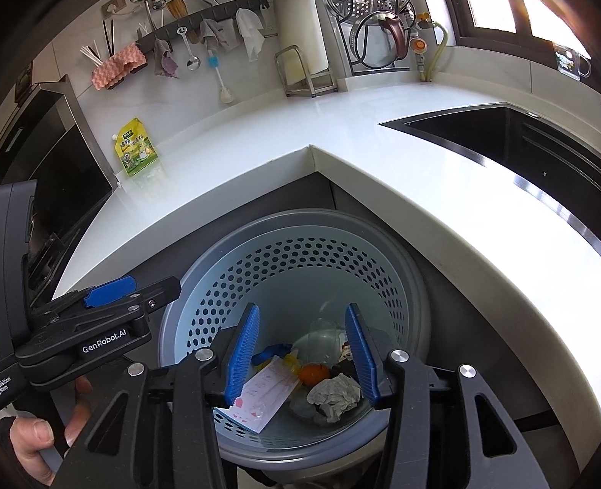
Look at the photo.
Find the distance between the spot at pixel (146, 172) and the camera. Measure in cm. 53.3cm, roughly.
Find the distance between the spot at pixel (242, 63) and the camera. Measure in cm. 58.8cm, roughly.
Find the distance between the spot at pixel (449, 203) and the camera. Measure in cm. 12.7cm, roughly.
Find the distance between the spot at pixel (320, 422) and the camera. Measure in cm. 27.8cm, roughly.
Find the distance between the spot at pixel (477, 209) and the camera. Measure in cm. 11.6cm, roughly.
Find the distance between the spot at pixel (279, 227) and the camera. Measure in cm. 29.0cm, roughly.
